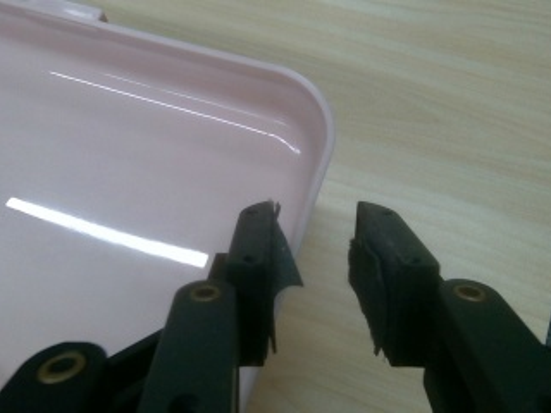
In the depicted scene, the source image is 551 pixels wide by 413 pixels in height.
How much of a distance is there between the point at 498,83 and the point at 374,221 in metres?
0.184

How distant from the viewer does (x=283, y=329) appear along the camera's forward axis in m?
0.211

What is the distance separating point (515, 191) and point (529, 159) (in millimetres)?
21

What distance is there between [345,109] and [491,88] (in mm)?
87

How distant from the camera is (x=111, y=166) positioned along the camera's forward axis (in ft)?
0.697

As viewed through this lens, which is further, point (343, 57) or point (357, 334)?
point (343, 57)

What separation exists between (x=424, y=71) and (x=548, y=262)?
13.0 centimetres

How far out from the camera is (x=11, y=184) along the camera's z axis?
8.48 inches

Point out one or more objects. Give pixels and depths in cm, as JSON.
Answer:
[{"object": "lid", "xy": [88, 171], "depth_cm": 21.3}]

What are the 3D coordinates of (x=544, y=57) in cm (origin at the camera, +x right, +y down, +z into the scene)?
(16.1, -8.9, 22.0)

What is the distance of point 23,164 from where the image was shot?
8.55 inches

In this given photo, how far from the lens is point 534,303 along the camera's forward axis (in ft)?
0.651

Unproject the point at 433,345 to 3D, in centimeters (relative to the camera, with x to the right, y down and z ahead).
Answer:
(3.2, 2.8, 7.5)

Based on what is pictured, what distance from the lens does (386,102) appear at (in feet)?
0.740

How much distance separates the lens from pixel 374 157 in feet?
0.725

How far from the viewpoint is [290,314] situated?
0.212m

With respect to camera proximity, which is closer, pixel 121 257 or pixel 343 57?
pixel 121 257
